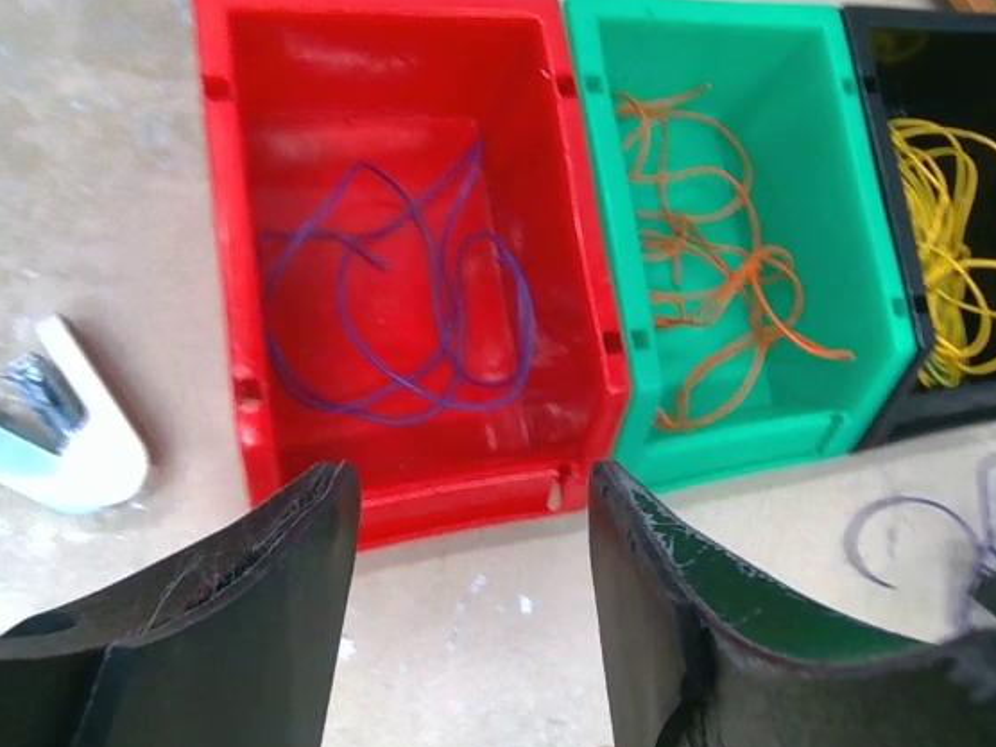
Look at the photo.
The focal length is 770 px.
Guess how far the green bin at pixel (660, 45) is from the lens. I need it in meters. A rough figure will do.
Roughly 0.29 meters.
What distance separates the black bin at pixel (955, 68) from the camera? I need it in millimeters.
Roughly 357 millimeters.
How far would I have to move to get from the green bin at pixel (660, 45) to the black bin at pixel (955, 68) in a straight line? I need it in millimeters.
Roughly 165 millimeters.
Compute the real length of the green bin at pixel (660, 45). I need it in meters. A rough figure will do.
Roughly 0.18 meters.
